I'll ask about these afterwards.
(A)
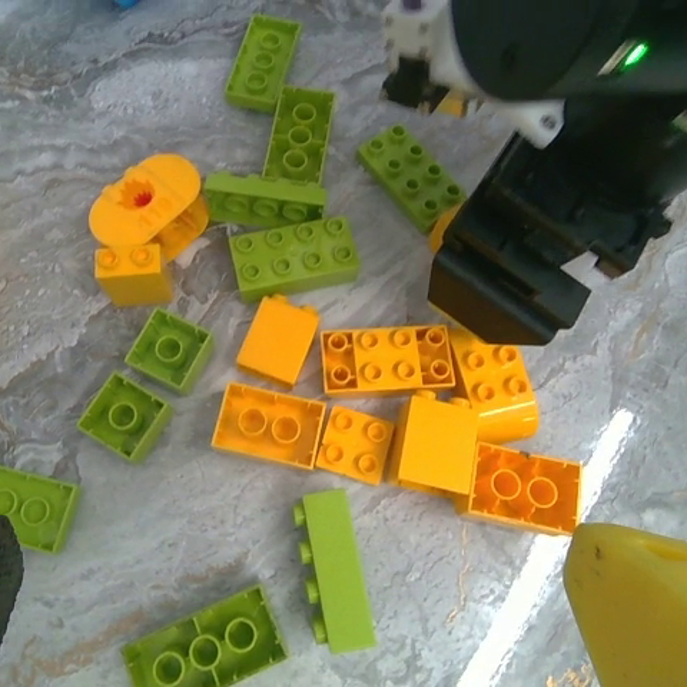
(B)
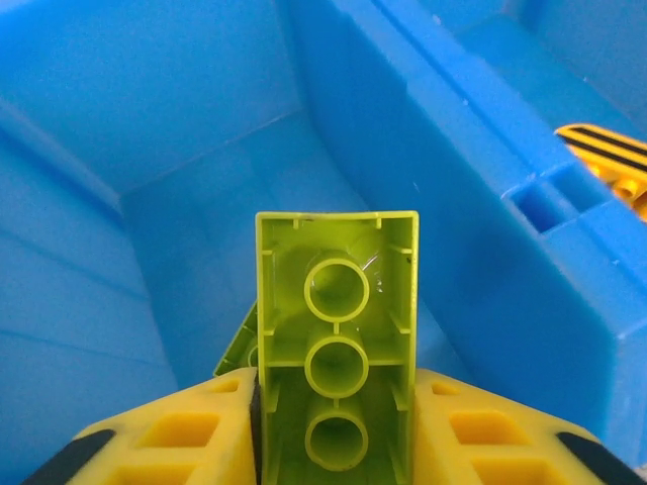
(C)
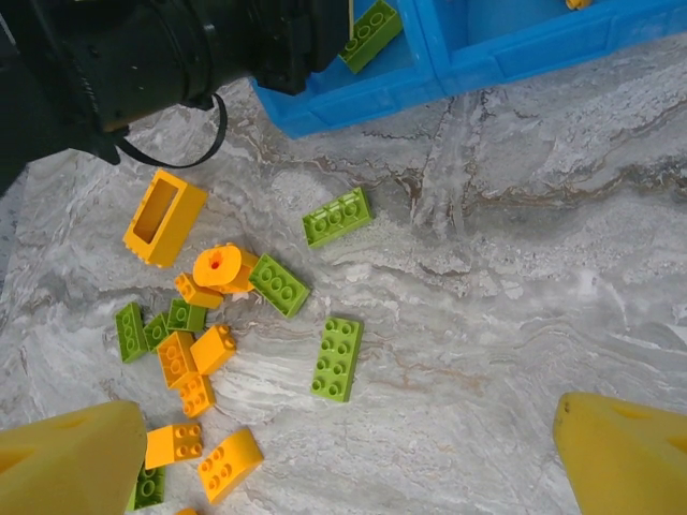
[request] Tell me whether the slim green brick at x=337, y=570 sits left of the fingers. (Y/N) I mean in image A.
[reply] N.
